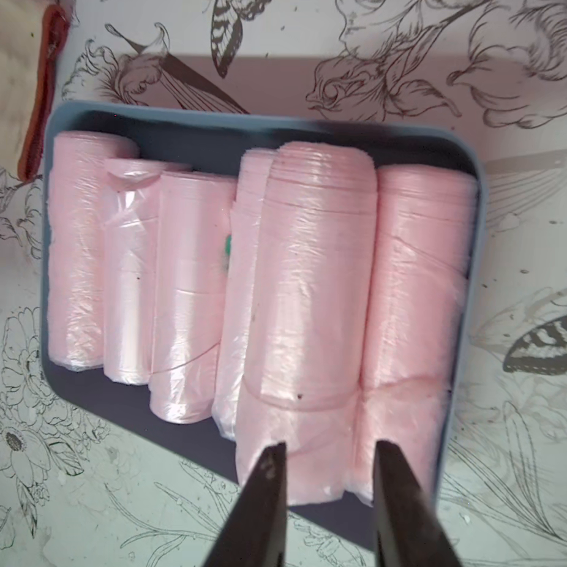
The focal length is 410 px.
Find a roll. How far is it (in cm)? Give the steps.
Pixel: (84, 149)
Edge pixels: (58, 363), (98, 132)
Size in the image = sqrt((98 - 58)^2 + (363 - 132)^2) = 234 px
Actual size ≈ 13.9 cm
Depth = focal length * actual size / size in the image = 410 * 13.9 / 234 = 24.4 cm
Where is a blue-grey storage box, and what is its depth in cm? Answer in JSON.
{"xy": [206, 141], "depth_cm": 26.1}
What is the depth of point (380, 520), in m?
0.08
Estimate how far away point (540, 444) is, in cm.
20.0
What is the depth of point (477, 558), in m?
0.22
